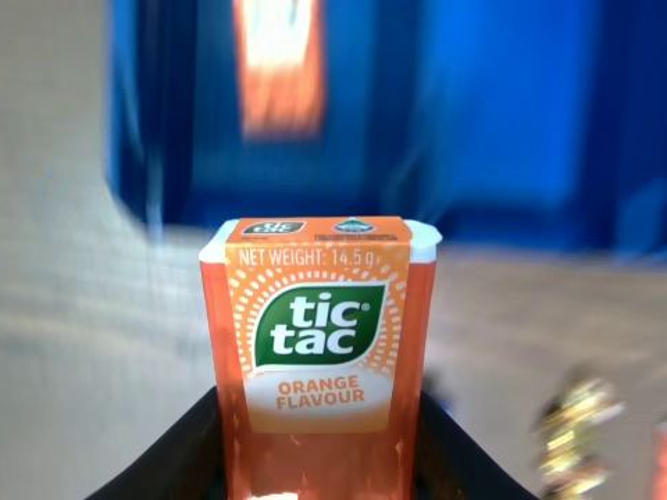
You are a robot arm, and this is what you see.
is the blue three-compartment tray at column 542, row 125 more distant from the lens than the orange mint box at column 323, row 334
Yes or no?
yes

